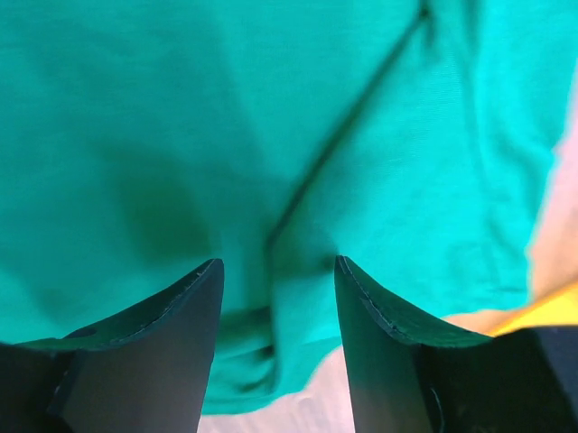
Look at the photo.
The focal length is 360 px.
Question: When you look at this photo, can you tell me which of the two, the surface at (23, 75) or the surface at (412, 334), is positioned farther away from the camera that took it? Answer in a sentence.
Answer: Of the surface at (23, 75) and the surface at (412, 334), the one farther from the camera is the surface at (23, 75).

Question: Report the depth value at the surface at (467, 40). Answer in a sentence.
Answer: From where the picture was taken, the surface at (467, 40) is about 0.153 meters away.

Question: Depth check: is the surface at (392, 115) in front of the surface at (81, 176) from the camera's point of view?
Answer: no

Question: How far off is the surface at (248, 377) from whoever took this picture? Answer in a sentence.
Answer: From where the picture was taken, the surface at (248, 377) is about 0.199 meters away.

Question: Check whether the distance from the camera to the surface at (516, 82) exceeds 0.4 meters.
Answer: no

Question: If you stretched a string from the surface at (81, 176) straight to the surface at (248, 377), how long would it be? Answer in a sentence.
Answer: The surface at (248, 377) lies at a distance from the surface at (81, 176) of about 0.138 meters.

